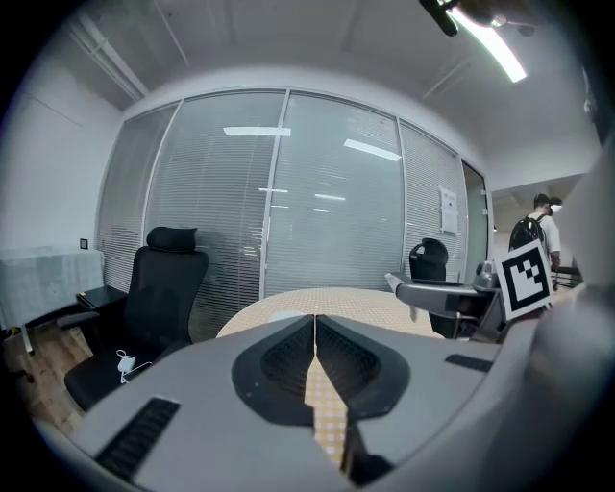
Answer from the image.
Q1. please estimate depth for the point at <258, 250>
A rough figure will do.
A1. Approximately 0.94 m.

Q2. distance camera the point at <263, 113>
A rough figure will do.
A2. Approximately 0.90 m.

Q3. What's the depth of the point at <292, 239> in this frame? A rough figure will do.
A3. Approximately 0.96 m.

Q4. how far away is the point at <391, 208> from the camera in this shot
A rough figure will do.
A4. Approximately 1.06 m.

